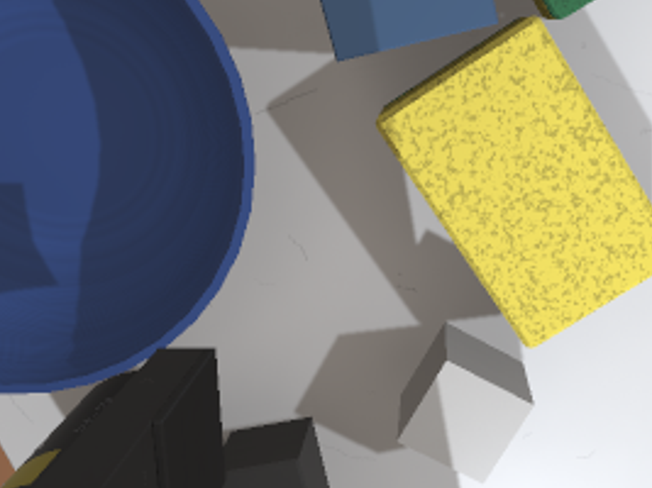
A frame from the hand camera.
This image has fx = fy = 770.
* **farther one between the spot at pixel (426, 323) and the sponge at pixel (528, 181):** The spot at pixel (426, 323)
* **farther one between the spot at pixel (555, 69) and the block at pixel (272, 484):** The block at pixel (272, 484)
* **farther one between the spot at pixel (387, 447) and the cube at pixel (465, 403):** The spot at pixel (387, 447)
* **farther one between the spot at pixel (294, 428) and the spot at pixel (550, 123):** The spot at pixel (294, 428)
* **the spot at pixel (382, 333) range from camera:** 11 in
